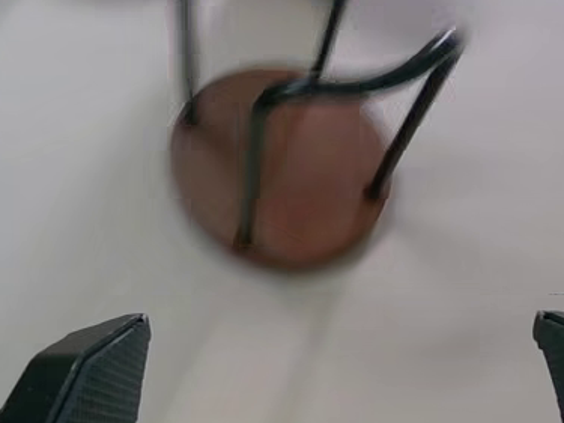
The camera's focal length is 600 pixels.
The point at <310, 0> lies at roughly 33.1 cm from the camera.
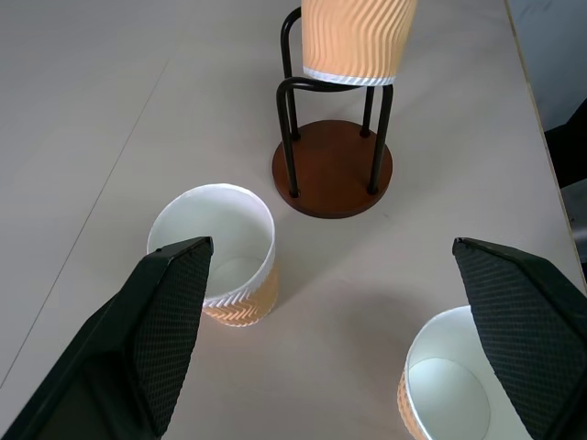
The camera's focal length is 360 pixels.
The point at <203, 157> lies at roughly 34.0 cm from the camera.
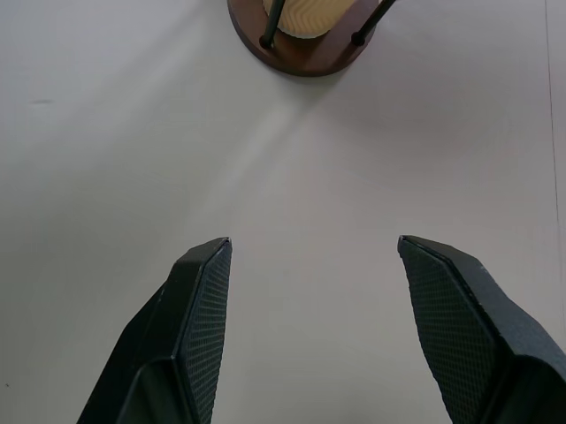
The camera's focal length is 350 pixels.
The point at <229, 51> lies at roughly 22.9 cm from the camera.
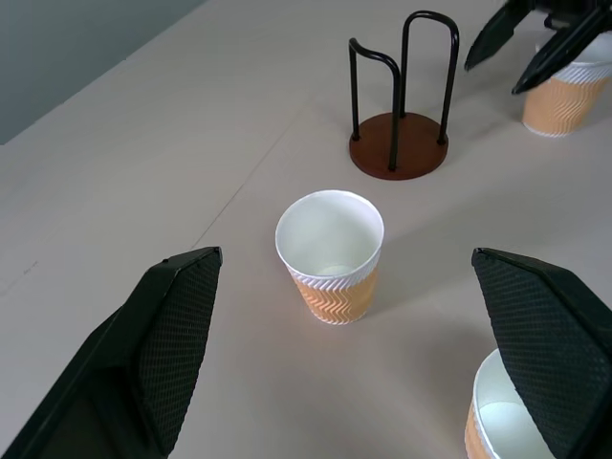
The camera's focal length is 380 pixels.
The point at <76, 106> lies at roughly 57.9 cm from the camera.
